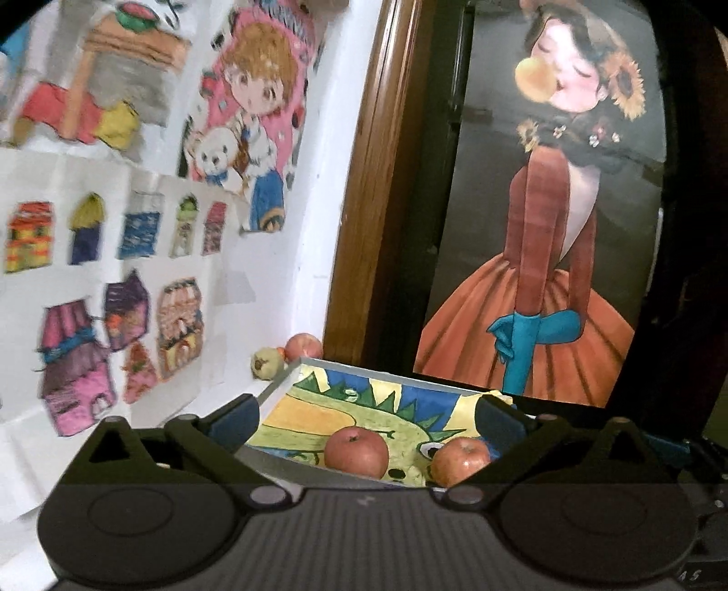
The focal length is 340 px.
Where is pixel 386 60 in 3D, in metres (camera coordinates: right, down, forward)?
(0.037, -0.480, 0.497)

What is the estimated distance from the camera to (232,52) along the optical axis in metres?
0.27

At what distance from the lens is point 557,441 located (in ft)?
0.25

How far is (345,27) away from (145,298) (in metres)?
0.62

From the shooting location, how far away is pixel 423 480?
35.1 cm

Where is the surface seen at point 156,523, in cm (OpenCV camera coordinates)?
(-3.8, 3.7, 4.3)

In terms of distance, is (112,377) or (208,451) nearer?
(208,451)

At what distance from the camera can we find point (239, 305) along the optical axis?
0.45 meters

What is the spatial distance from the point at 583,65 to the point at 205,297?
1.04 metres

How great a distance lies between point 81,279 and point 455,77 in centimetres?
86.1

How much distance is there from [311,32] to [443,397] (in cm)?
64.2

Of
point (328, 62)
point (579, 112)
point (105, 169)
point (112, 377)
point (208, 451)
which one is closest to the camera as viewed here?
point (208, 451)

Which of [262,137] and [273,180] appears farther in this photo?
[273,180]

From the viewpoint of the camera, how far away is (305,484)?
1.034ft

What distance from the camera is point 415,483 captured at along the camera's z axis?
34.5 cm

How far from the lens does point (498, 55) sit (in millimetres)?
625

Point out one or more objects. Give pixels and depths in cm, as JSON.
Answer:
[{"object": "white wall", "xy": [282, 291], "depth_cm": 58.2}, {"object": "orange dress", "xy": [546, 273], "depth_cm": 74.1}, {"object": "pale green fruit", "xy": [266, 363], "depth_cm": 51.0}, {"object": "shallow grey tray", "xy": [273, 391], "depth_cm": 45.6}]

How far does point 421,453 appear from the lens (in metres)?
0.41
